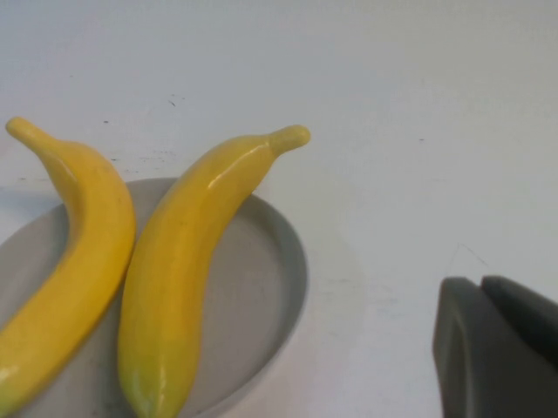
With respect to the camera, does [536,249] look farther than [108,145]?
No

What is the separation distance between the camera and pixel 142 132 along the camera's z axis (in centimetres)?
46.4

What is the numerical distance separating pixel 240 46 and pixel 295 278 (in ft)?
1.194

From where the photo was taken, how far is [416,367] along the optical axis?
290 millimetres

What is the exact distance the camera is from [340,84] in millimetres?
531

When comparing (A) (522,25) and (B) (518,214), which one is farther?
(A) (522,25)

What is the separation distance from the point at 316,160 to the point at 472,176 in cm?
12.3

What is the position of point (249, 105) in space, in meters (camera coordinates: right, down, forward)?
(-0.026, -0.109, 0.502)

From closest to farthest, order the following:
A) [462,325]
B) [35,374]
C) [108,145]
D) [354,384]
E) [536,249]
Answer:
[462,325]
[35,374]
[354,384]
[536,249]
[108,145]

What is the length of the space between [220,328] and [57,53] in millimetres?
432

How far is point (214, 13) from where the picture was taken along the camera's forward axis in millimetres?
673

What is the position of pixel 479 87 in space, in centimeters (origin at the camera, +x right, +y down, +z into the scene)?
(19.6, -12.9, 51.8)

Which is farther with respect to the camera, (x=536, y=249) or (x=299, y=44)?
(x=299, y=44)

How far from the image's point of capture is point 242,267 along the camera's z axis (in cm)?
34.0

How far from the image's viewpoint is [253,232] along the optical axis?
360mm

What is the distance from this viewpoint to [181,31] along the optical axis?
633 millimetres

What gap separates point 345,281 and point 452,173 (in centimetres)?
14.6

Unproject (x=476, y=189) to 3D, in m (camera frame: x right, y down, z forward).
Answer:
(0.151, -0.024, 0.403)

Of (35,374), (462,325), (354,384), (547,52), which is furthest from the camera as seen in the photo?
(547,52)

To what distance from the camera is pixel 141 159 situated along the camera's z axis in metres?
0.432

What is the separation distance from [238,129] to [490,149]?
0.215 meters

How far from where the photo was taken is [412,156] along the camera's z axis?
43.7 centimetres
